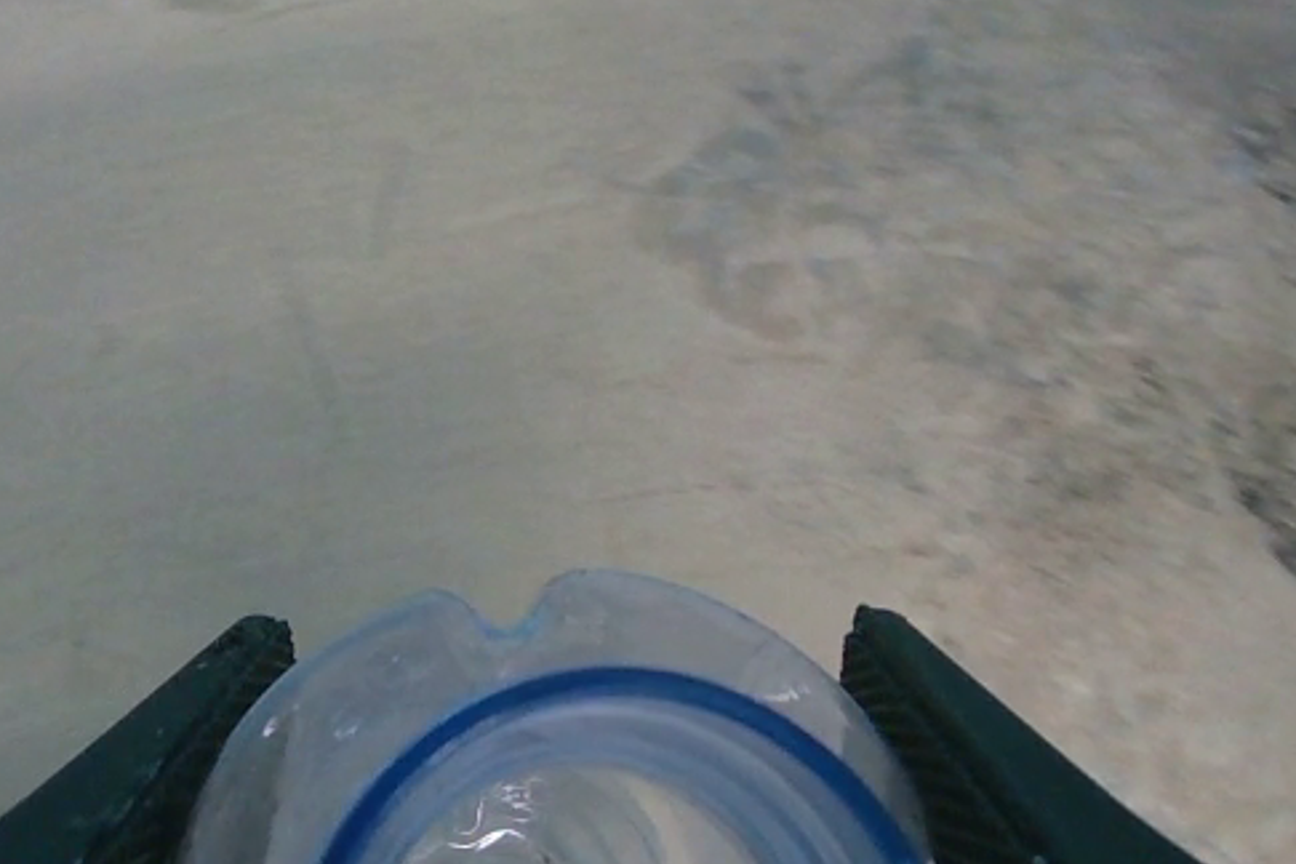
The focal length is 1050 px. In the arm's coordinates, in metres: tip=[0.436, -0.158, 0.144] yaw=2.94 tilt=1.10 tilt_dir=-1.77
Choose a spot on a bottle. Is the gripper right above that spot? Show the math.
Bottle: pixel (596, 793)
Where the gripper would land: (566, 671)
Error right in the picture ≈ 0.002 m
Error up in the picture ≈ -0.011 m
Picture right, in the arm's axes = (cos(yaw), sin(yaw)) = (cos(2.94), sin(2.94)) = (-0.980, 0.200)
Picture up, in the arm's axes = (-sin(yaw), cos(yaw)) = (-0.200, -0.980)
Move = error right * picture right + error up * picture up = 0.002 * (-0.980, 0.200) + (-0.011) * (-0.200, -0.980) = (0.000, 0.011) m
Target = tip + move = (0.436, -0.158) + (0.000, 0.011) = (0.436, -0.147) m
Length of the move = sqrt(0.000^2 + 0.011^2) = 0.011 m
Lined up (within 0.02 m)? 0.011 < 0.02, so yes
